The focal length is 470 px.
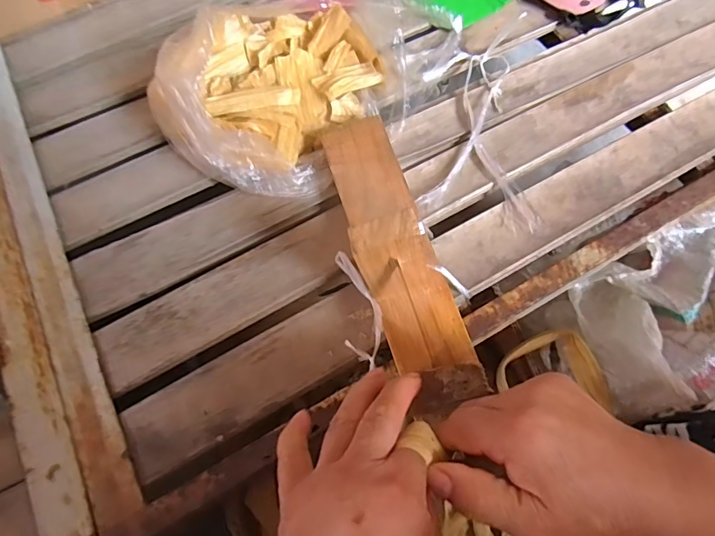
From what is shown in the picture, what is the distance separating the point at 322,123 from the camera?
46.0 cm

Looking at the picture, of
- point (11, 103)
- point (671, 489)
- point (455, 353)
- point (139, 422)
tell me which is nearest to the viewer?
point (671, 489)

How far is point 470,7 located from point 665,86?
228 mm

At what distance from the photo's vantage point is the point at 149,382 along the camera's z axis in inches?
15.81

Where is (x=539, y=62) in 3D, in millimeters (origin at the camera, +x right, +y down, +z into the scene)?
(196, -221, 471)

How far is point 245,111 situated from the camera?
1.458 feet

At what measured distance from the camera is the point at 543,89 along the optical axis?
459 millimetres

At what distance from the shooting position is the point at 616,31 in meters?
0.477

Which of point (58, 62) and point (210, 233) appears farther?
point (58, 62)

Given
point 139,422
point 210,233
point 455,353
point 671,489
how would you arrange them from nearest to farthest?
point 671,489 < point 455,353 < point 139,422 < point 210,233

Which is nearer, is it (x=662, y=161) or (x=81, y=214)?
(x=662, y=161)

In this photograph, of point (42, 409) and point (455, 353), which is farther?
point (42, 409)

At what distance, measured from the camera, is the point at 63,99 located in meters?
0.534

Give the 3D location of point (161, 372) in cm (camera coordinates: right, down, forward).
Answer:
(-15.2, 8.3, 40.4)

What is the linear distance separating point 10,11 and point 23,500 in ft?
1.647

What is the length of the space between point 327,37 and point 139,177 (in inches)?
9.02

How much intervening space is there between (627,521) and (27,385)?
16.88 inches

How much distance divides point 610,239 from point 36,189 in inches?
21.07

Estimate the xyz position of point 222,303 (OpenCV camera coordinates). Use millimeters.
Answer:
(-109, 29, 412)

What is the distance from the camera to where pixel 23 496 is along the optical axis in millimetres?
383

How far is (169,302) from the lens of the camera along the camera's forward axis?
0.422 meters

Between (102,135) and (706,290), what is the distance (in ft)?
2.043

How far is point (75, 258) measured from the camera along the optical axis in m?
0.452
